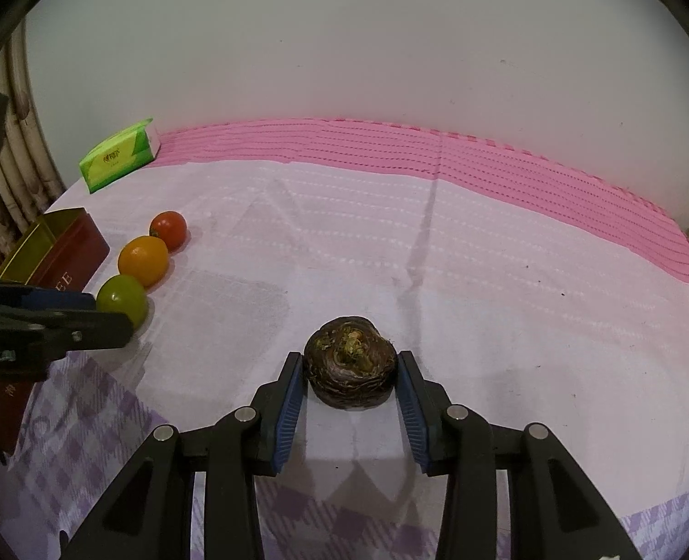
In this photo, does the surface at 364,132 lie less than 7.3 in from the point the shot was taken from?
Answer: no
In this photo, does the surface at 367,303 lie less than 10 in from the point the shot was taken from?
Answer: yes
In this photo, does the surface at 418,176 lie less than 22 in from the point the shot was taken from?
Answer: yes
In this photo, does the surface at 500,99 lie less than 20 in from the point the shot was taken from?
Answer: yes
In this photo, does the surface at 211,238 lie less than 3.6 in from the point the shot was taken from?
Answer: no
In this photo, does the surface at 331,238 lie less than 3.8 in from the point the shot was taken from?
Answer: no
